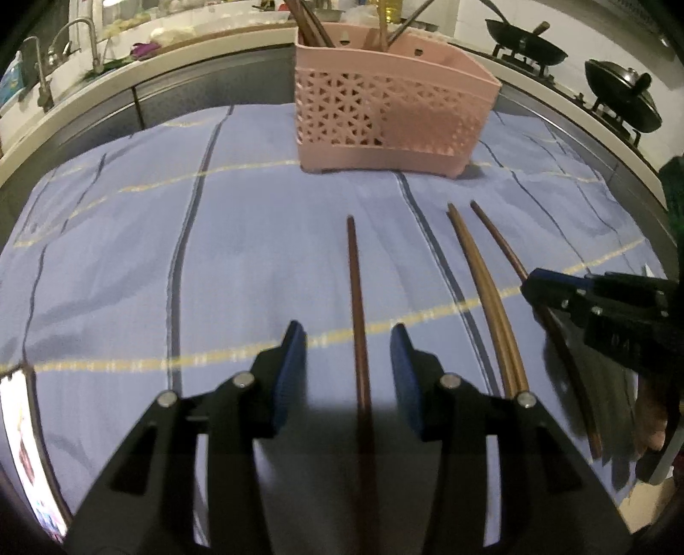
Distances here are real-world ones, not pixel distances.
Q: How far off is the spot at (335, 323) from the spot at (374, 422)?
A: 5.3 centimetres
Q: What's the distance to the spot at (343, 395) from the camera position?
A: 11.1 centimetres
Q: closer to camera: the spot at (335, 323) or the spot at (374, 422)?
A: The spot at (374, 422)
